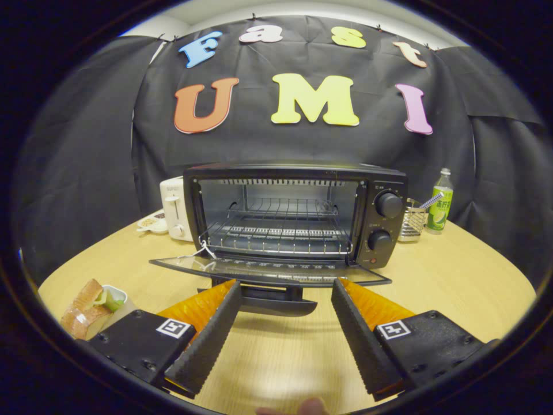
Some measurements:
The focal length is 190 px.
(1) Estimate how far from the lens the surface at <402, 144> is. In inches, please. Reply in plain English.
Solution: The surface at <402, 144> is at a depth of 23.8 inches.
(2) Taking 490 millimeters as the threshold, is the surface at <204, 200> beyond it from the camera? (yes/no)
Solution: no
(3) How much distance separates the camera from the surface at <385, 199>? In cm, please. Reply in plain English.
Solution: Seen from the camera, the surface at <385, 199> lies at a depth of 21.7 centimeters.
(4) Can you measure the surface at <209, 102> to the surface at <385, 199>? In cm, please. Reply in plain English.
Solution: From the surface at <209, 102> to the surface at <385, 199> it is 80.4 centimeters.
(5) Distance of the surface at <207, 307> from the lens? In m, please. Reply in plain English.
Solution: The camera is separated from the surface at <207, 307> by 0.097 meters.
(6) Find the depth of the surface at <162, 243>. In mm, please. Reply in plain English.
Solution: Looking through the camera, the surface at <162, 243> is about 414 millimeters away.
